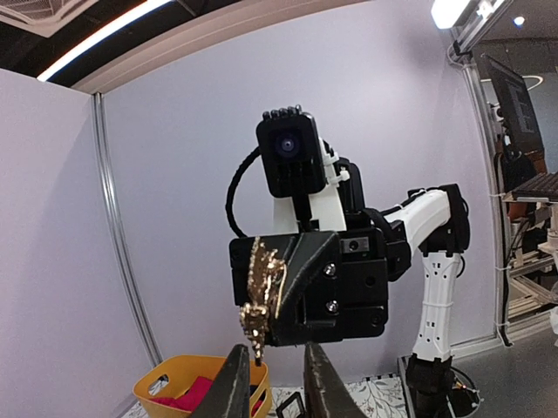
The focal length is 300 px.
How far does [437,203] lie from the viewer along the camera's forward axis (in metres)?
0.40

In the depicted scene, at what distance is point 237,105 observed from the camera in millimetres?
712

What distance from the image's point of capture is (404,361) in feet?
2.13

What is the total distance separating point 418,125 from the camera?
0.61m

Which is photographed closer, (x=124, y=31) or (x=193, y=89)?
(x=193, y=89)

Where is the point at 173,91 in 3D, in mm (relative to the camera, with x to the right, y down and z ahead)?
(-285, -315, 752)

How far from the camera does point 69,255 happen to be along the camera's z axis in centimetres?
63.4

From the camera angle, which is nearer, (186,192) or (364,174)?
(364,174)

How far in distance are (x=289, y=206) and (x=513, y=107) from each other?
0.58 meters

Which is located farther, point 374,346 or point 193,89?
point 193,89

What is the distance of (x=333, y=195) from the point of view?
19.7 cm

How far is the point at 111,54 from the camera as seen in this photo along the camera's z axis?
1955 mm

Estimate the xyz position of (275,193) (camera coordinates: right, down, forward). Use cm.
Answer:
(-0.1, -0.7, 18.0)

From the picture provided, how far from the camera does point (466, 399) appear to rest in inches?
16.99

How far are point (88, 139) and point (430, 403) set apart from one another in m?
1.09

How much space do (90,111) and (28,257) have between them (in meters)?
0.50

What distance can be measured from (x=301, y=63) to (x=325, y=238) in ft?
2.04

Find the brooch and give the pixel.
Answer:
(261, 294)
